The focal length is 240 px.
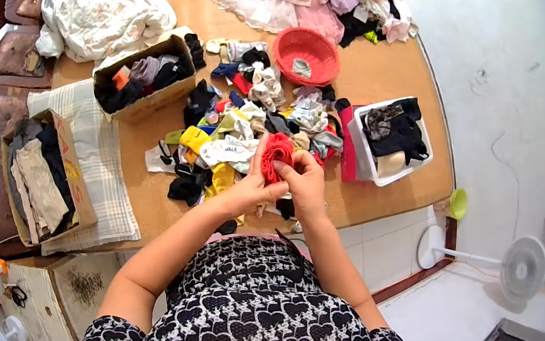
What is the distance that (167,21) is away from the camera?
804 mm

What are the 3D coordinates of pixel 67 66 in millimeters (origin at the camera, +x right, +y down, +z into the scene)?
(-912, -482, 704)

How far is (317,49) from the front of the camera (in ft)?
3.050

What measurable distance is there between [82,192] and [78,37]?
637mm

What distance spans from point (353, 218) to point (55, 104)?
4.327 ft

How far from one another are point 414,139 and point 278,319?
2.611ft

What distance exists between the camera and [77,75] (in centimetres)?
73.8

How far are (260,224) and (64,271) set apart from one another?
0.780m

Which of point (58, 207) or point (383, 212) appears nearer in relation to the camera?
point (58, 207)

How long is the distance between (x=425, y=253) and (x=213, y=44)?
2112mm

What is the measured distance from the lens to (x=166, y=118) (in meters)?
0.809

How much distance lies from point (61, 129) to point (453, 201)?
234.1 centimetres

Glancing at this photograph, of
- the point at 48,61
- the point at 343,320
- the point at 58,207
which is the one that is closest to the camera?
the point at 343,320

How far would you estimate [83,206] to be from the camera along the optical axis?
571 mm

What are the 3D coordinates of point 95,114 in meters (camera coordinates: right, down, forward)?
(-0.669, -0.217, 0.711)

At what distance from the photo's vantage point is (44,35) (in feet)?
1.877

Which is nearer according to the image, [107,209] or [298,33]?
[107,209]

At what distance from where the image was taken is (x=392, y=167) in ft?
2.632

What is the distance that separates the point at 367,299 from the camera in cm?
35.7

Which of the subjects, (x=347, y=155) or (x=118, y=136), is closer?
(x=118, y=136)

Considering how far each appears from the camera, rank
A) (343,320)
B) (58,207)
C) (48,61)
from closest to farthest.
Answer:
(343,320) < (58,207) < (48,61)

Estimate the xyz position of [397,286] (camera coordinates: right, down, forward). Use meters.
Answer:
(1.003, 0.893, 1.519)

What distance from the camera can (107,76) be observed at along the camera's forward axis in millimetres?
605
